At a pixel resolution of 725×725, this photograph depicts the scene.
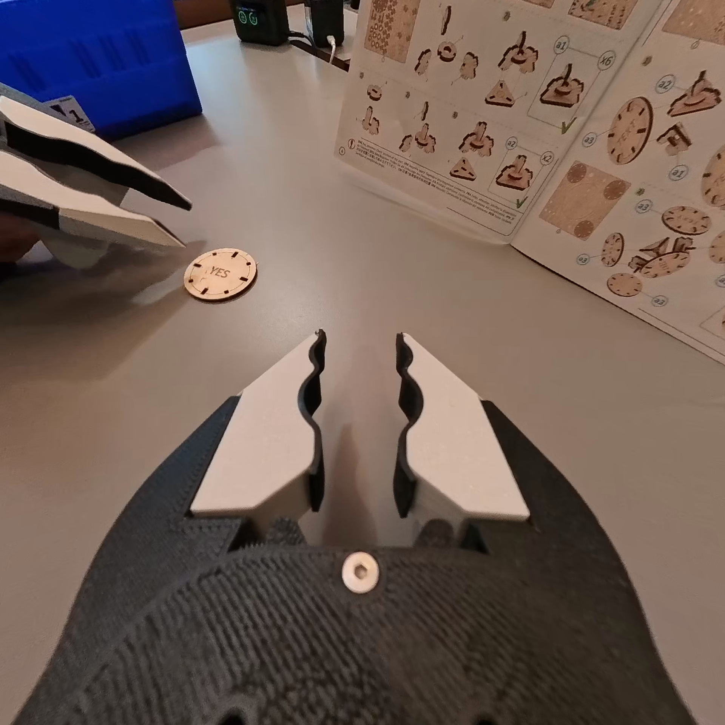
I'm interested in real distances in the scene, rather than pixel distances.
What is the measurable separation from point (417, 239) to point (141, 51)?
324 mm

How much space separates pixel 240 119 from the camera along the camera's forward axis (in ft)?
1.156

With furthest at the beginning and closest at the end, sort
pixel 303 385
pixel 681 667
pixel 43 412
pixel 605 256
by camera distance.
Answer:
1. pixel 605 256
2. pixel 43 412
3. pixel 681 667
4. pixel 303 385

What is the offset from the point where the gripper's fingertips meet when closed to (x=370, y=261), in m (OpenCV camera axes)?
(0.007, -0.065, 0.087)

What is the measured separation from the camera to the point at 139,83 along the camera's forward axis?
1.002 feet

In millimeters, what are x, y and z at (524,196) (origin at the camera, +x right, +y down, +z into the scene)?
(119, -122, 225)

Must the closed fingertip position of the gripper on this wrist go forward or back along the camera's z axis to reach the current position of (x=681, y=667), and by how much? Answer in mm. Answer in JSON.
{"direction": "back", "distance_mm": 29}

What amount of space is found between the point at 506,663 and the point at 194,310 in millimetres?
234

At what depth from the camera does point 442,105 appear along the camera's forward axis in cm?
22.1

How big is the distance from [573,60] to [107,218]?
28.9 centimetres

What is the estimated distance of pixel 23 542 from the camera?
145 millimetres

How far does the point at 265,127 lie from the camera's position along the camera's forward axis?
1.128 ft

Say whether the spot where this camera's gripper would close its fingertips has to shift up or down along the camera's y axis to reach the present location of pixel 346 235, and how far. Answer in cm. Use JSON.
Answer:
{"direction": "up", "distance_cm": 9.1}

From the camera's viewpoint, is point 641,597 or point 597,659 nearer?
point 597,659

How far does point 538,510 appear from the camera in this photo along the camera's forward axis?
0.063 metres

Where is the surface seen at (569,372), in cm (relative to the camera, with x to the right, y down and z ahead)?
(13.0, 0.6, 19.0)

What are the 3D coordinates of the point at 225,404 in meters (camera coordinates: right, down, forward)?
(-0.041, 0.012, 0.090)

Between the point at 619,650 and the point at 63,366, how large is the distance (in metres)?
0.273

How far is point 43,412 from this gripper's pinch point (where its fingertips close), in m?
0.191

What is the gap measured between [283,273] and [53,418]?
0.165m

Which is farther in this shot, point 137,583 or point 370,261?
point 370,261

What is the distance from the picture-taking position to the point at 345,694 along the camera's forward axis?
38mm

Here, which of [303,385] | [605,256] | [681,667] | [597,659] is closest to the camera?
[597,659]

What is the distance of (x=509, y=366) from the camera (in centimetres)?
19.3

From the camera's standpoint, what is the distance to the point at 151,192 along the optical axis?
0.221m

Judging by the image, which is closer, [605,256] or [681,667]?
[681,667]

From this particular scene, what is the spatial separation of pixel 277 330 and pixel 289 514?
0.503ft
